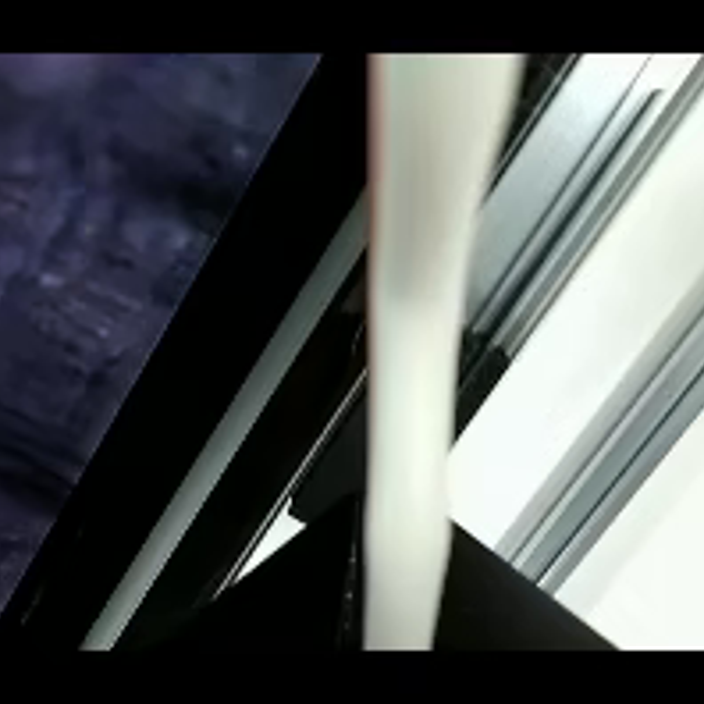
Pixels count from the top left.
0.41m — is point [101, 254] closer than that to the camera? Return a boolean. True
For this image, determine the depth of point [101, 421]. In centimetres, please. Roughly 35.2cm.
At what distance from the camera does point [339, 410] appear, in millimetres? Roughly 352mm.
